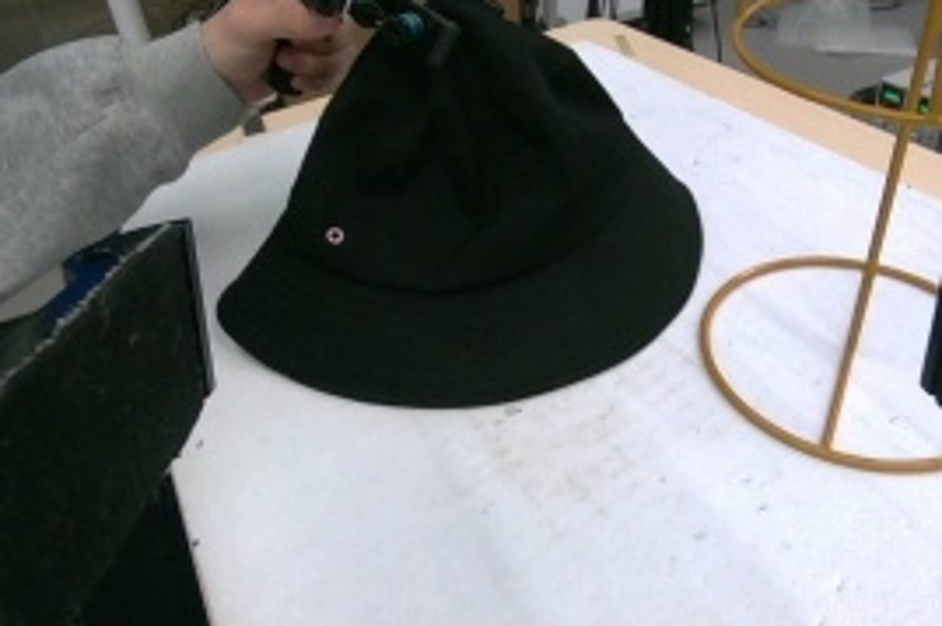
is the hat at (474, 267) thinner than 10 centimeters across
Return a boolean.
False

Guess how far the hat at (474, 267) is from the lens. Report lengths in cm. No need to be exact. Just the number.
45

